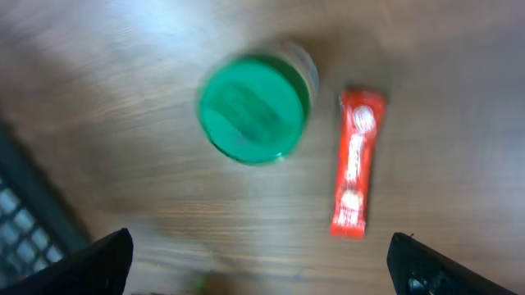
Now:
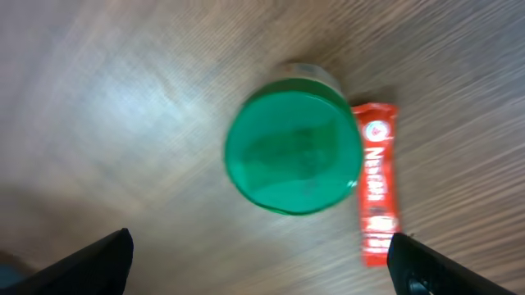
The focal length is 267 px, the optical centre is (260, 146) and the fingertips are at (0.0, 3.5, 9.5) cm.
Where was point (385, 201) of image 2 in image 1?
[358, 180]
